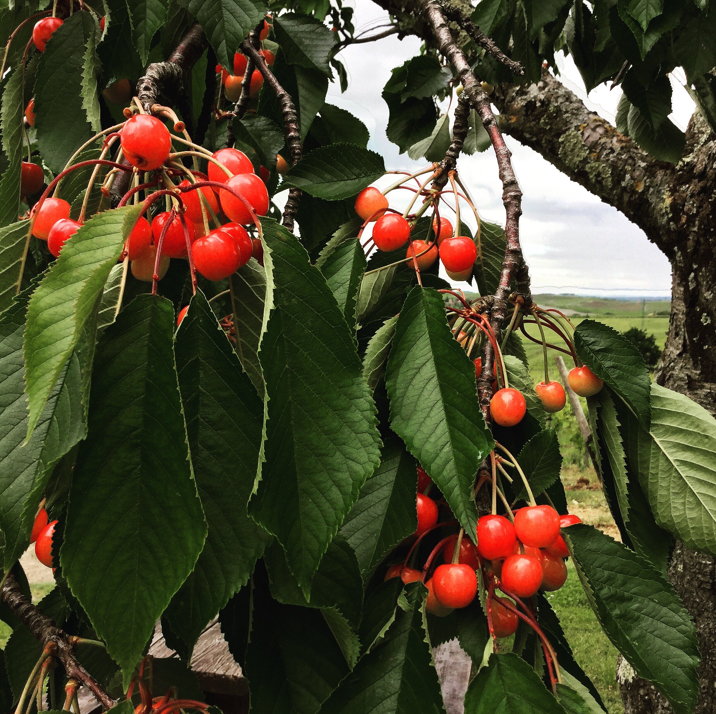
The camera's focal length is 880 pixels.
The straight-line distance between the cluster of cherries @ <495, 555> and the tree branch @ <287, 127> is 28 centimeters.
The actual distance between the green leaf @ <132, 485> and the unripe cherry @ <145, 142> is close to 12 centimeters.
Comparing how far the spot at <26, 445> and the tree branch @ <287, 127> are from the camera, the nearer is the spot at <26, 445>.
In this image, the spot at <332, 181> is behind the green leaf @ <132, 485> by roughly 18 centimeters.
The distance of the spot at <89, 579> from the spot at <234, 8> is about 30 centimeters.
